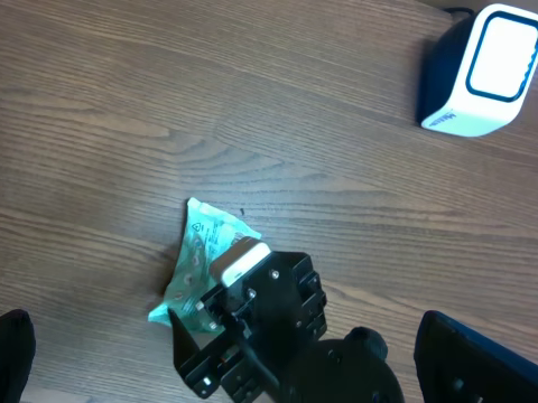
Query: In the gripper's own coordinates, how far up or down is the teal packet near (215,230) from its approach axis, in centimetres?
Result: 11.3 down
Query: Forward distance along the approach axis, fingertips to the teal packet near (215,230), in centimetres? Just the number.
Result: 24.5
